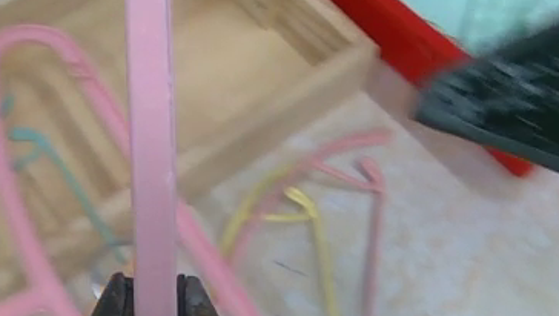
Of point (447, 224) and point (529, 100), the shallower in depth is point (529, 100).
Measured from the camera, point (427, 120) is 7.2 in away.
The distance from the camera to point (467, 206) is 21.2 in.
The camera sees point (432, 217) at a depth of 20.9 in.
